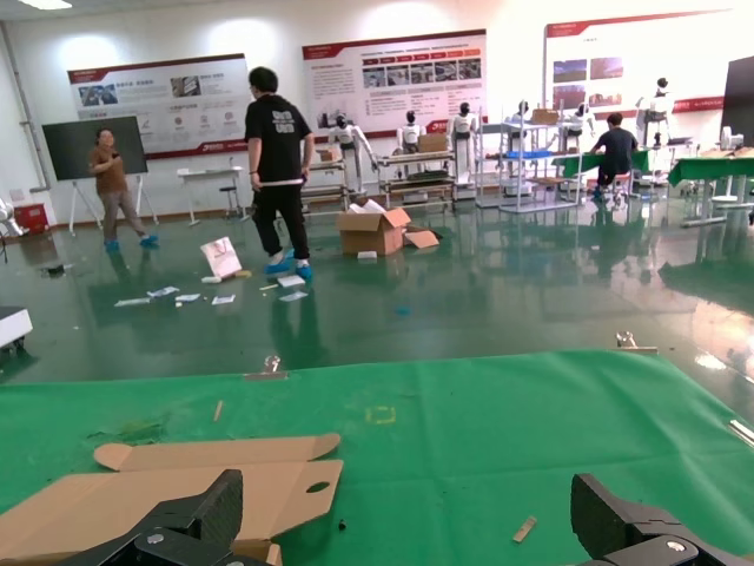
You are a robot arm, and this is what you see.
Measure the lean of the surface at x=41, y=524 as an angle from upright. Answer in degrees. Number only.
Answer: 72
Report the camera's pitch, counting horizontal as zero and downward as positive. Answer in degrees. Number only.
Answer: 16
